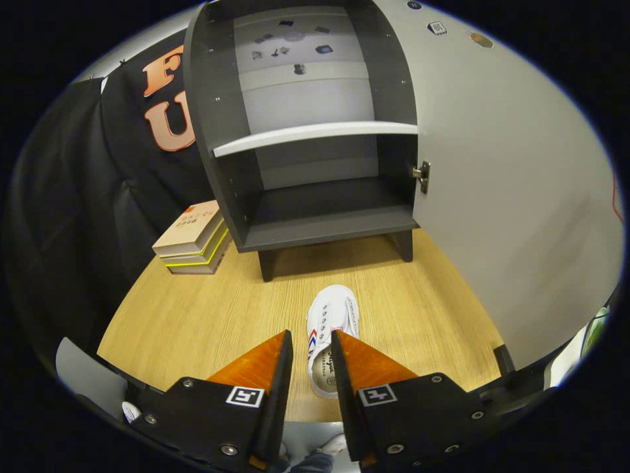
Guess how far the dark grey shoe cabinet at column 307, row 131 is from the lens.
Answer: 304 mm.
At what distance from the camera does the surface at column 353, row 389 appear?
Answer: 69 mm.
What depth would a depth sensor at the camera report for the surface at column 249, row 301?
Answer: 433 mm.
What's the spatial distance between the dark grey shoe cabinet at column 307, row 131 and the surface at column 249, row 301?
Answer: 396 mm.
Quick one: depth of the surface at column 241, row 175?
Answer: 444 mm.
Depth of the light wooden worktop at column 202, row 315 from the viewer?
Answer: 409 mm.
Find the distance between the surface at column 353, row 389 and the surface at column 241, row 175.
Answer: 477 mm.
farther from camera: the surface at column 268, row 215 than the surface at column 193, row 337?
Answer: Yes.
